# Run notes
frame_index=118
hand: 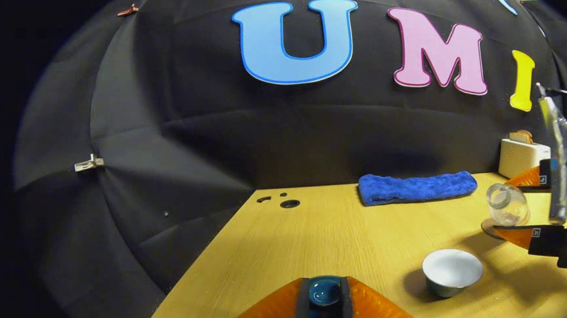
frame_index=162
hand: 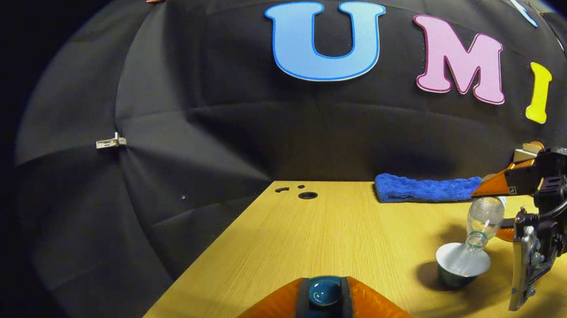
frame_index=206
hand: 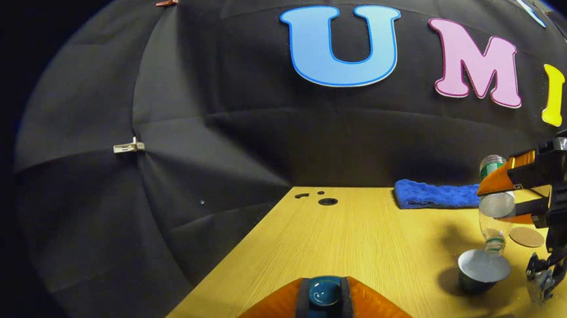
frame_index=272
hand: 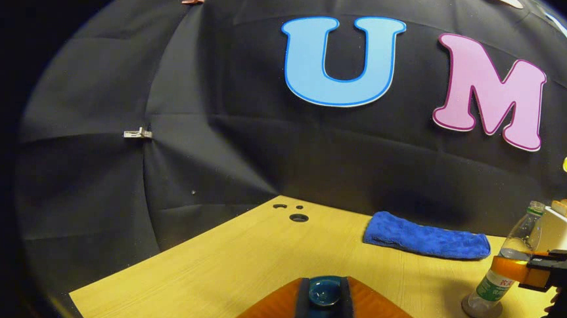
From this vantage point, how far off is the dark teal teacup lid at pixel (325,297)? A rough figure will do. 11 centimeters
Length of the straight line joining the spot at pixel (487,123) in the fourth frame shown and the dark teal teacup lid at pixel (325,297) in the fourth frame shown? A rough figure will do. 57 centimeters
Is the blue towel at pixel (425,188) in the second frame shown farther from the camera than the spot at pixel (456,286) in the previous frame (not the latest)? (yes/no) yes
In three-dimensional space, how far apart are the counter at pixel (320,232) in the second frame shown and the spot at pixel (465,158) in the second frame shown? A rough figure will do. 57 centimeters
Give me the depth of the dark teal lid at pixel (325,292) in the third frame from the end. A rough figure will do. 11 centimeters
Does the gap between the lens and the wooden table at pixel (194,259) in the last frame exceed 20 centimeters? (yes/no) yes
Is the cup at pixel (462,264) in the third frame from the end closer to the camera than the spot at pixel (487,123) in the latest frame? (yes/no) yes
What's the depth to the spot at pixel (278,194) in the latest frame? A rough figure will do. 70 centimeters
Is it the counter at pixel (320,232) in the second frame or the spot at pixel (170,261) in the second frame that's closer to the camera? the counter at pixel (320,232) in the second frame
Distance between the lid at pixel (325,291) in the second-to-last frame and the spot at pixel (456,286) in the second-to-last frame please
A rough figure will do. 22 centimeters
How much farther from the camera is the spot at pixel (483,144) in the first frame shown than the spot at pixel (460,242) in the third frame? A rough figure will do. 23 centimeters
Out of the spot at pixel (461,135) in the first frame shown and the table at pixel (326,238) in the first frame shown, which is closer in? the table at pixel (326,238) in the first frame shown
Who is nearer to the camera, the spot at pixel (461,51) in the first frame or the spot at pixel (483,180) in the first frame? the spot at pixel (461,51) in the first frame
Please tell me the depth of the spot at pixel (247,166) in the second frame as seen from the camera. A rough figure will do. 67 centimeters
